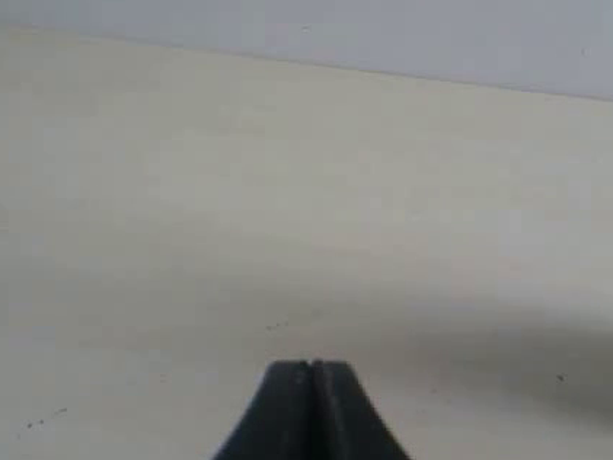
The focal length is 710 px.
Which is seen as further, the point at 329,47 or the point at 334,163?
the point at 329,47

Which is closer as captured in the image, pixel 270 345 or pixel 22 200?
pixel 270 345

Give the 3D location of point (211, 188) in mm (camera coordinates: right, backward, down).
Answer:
(-65, -495, -29)

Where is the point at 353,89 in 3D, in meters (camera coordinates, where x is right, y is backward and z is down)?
(0.042, -0.651, -0.128)

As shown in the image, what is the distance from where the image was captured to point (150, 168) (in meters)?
0.508

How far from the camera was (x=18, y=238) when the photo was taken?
430 mm

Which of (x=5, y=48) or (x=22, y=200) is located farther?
(x=5, y=48)

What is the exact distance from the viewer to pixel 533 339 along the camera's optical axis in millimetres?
405

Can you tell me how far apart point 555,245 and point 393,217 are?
0.359ft

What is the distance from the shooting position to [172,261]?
42.7 cm

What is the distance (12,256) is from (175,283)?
0.313 feet

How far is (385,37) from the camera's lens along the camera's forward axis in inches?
25.86

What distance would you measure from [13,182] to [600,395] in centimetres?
37.8

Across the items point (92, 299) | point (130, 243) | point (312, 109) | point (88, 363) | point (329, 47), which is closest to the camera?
point (88, 363)

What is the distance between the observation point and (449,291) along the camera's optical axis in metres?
0.430

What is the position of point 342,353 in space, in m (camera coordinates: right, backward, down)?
(0.019, -0.379, 0.065)

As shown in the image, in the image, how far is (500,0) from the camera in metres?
0.627

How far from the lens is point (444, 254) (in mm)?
461

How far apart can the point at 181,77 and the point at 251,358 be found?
0.341m

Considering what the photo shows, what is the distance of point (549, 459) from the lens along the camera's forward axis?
13.31 inches

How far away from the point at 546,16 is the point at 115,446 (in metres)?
0.516

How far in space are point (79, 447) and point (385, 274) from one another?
0.664ft

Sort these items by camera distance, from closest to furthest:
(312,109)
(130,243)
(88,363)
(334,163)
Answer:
(88,363) → (130,243) → (334,163) → (312,109)
